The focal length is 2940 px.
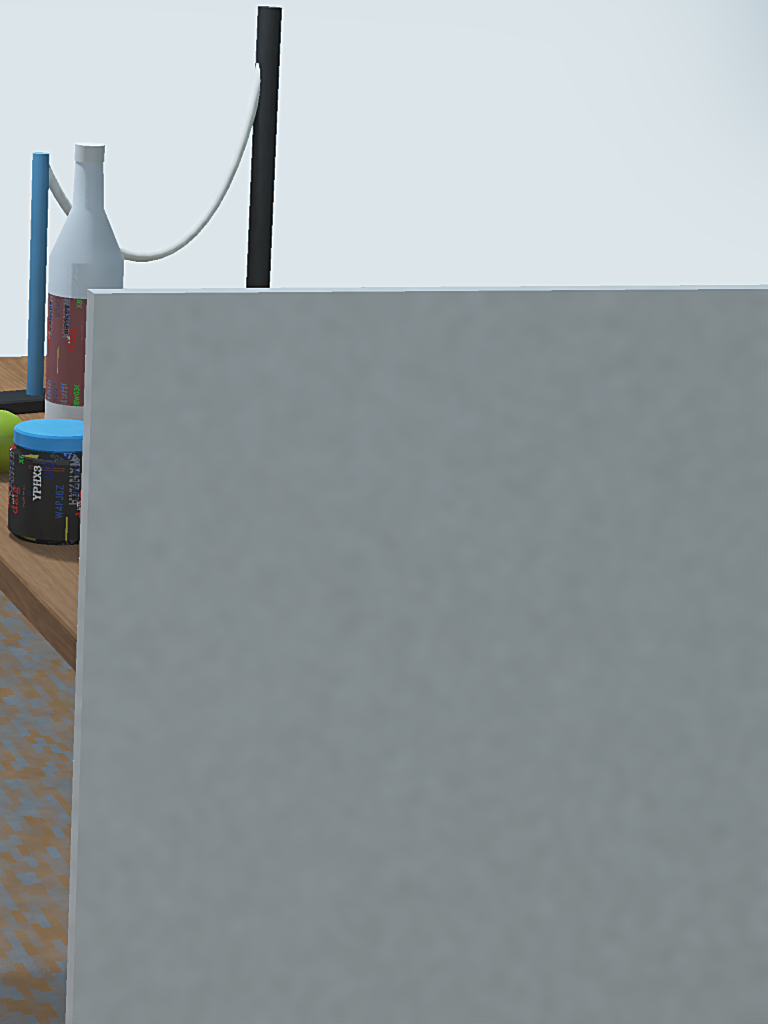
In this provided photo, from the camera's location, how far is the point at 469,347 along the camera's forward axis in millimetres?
2293

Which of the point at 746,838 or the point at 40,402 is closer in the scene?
the point at 746,838

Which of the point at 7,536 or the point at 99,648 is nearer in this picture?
the point at 99,648

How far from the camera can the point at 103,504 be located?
2.22 m

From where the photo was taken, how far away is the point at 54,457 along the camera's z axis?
100.53 inches

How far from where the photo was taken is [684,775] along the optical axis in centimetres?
245.3

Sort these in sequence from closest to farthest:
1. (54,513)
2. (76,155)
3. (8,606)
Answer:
(54,513) → (76,155) → (8,606)

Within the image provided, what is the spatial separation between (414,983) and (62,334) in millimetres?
866

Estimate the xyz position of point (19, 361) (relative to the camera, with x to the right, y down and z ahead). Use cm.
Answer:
(-42.3, -17.5, 341.4)

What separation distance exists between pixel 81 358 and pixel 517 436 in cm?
76.5

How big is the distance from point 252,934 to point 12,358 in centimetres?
124.6

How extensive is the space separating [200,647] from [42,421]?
1.375ft

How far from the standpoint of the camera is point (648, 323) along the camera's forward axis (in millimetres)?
2343

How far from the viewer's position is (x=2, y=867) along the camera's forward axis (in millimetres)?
4344

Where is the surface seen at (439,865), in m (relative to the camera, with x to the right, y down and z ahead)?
(0.045, 0.287, 2.390)

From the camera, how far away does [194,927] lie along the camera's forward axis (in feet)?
7.63

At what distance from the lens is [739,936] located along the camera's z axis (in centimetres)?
251.0
